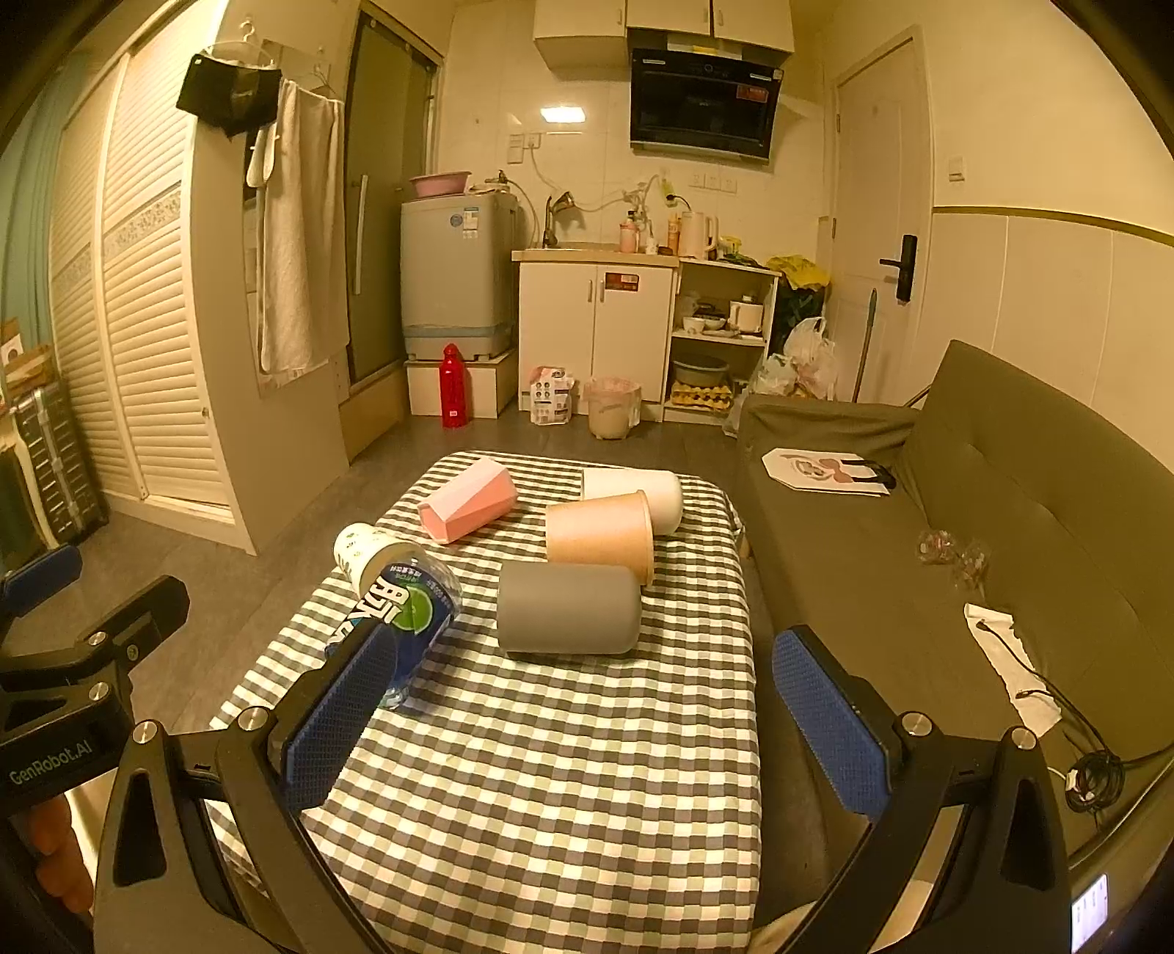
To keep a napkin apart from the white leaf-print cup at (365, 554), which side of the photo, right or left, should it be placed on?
Right.
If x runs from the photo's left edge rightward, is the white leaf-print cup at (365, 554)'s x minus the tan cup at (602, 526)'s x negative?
Yes.
